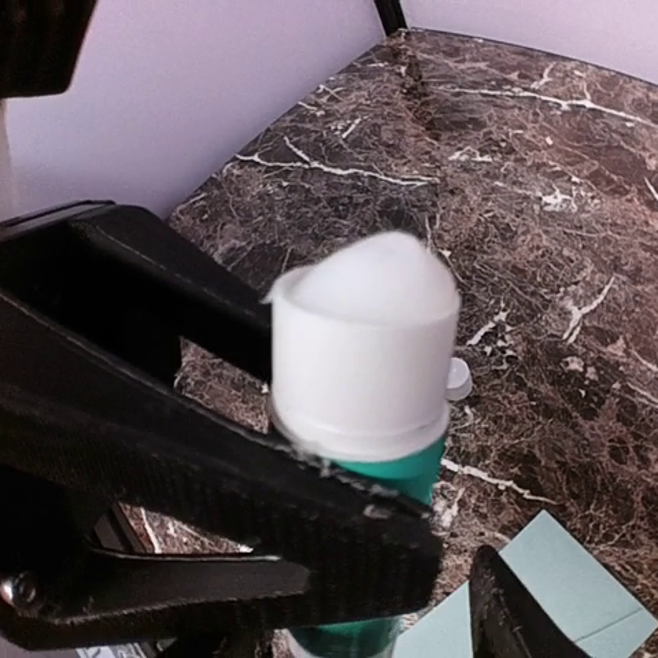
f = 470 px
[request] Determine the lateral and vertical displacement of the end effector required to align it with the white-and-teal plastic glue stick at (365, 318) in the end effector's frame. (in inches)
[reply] 0.0 inches left; 2.7 inches up
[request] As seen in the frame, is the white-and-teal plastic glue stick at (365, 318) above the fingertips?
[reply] yes
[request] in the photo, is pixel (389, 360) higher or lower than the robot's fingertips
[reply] higher
